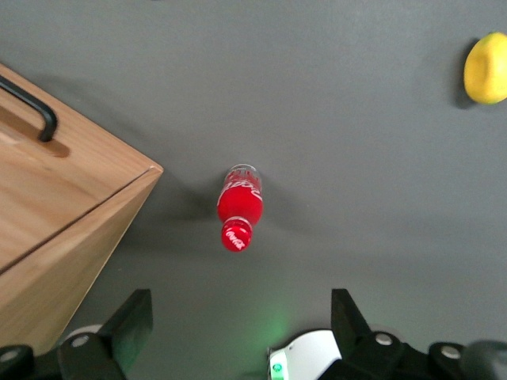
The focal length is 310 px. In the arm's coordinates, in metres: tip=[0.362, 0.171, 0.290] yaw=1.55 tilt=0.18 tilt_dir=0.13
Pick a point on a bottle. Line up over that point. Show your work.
Bottle: at (240, 199)
Where the gripper would land: (243, 178)
Offset right in the picture ~ -0.004 m
Offset up in the picture ~ -0.013 m
Picture right, in the arm's axes = (cos(yaw), sin(yaw)) = (cos(1.55), sin(1.55)) = (0.021, 1.000)
Picture up, in the arm's axes = (-sin(yaw), cos(yaw)) = (-1.000, 0.021)
Move = offset right * picture right + offset up * picture up = -0.004 * (0.021, 1.000) + (-0.013) * (-1.000, 0.021) = (0.013, -0.004) m
Target = tip + move = (0.362, 0.171) + (0.013, -0.004) = (0.375, 0.167) m
Distance to move = sqrt(0.013**2 + (-0.004)**2) = 0.014 m
Already lined up (within 0.02 m)? 0.014 < 0.02, so yes
